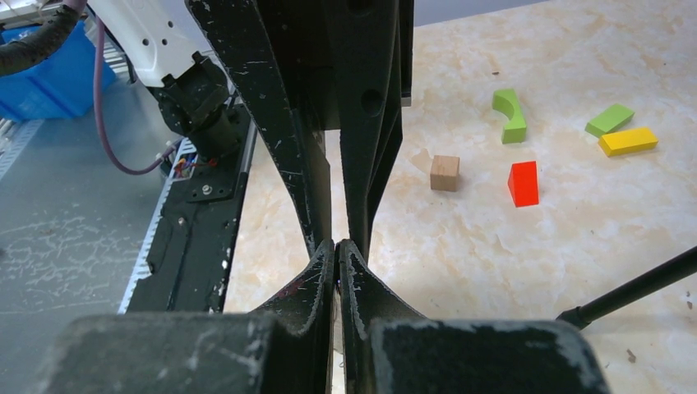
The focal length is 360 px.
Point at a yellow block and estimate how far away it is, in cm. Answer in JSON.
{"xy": [634, 139], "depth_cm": 39.9}
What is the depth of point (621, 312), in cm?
31.4
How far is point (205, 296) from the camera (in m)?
0.41
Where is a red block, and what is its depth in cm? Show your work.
Position in the image: (523, 170)
Edges: (521, 162), (524, 205)
Apparent size = sqrt((524 - 521)^2 + (205 - 162)^2) = 43 px
True size ≈ 4.8 cm
Depth = focal length * true size / apparent size = 360 * 4.8 / 43 = 40.2 cm
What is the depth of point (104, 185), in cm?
55.3
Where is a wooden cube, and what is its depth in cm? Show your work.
Position in the image: (446, 163)
Edges: (443, 189), (445, 156)
Apparent size = sqrt((445 - 443)^2 + (189 - 156)^2) = 33 px
True size ≈ 3.9 cm
Depth = focal length * true size / apparent size = 360 * 3.9 / 33 = 42.5 cm
